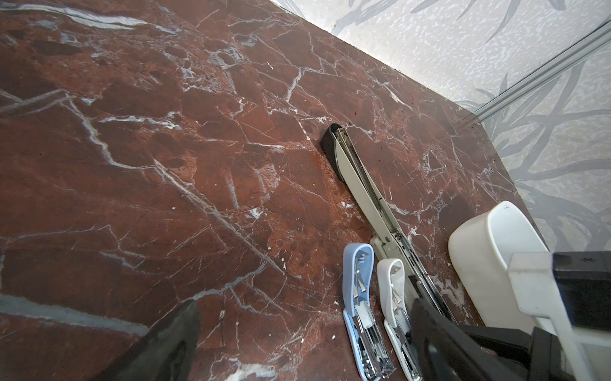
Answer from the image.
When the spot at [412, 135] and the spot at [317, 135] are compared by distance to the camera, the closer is the spot at [317, 135].
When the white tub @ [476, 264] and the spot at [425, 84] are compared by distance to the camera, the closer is the white tub @ [476, 264].
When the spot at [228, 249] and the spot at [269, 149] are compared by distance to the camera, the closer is the spot at [228, 249].
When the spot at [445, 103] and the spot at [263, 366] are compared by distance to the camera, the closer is the spot at [263, 366].
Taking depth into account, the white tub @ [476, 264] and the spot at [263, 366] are 27.9 centimeters apart.
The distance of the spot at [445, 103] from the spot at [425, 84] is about 7.8 centimeters.
